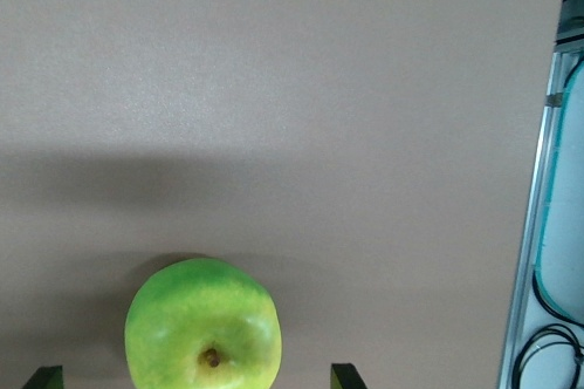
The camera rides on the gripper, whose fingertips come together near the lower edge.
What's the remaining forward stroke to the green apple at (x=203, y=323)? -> 51 mm
